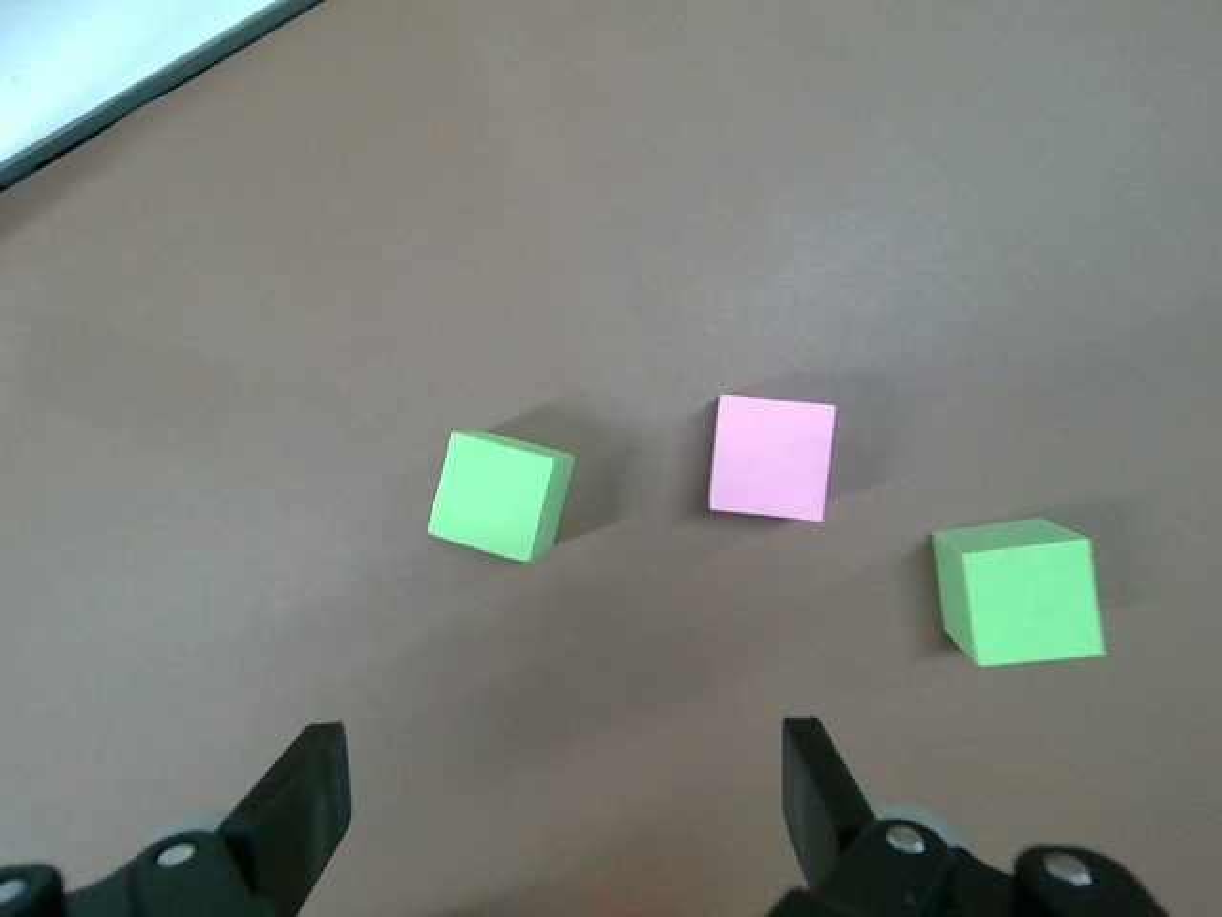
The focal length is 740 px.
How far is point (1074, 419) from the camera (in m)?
0.413
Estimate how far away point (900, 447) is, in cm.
42.9
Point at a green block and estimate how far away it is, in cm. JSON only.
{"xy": [1016, 581], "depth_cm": 36.8}
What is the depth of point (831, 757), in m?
0.130
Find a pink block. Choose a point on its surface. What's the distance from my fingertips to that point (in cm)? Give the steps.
Where the fingertips would meet: pixel (566, 730), depth ≈ 16.4 cm
Pink block: pixel (774, 444), depth ≈ 37.9 cm
Forward = object depth - fingertip depth = 37.9 - 16.4 = 21.5 cm
Right of the fingertips ≈ 9.2 cm
Down from the fingertips ≈ -6.9 cm
Total distance = √(forward² + right² + down²) = √(21.5² + 9.2² + (-6.9)²) = 24.4 cm
